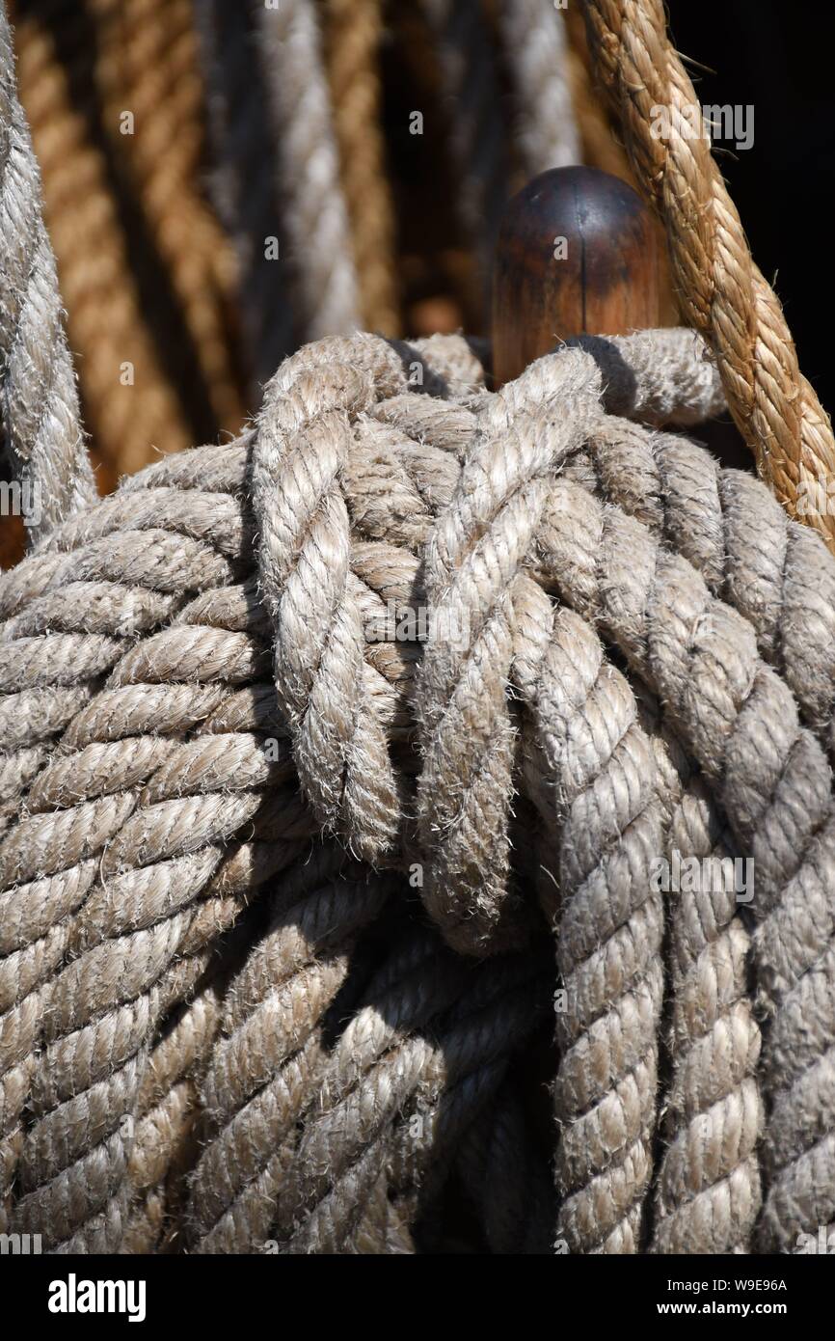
| deeper of the point at (371, 571) and the point at (91, 51) | the point at (91, 51) |
| depth reading for the wooden belaying pin | 46 cm |
| range to the point at (295, 466) | 41 cm |
| camera depth of the point at (732, 547) | 40 cm |
| straight-line distance the wooden belaying pin seen at (571, 267) to the point at (295, 466) | 10 cm |
| direct distance the point at (91, 51)–the point at (732, 547) | 30 cm |
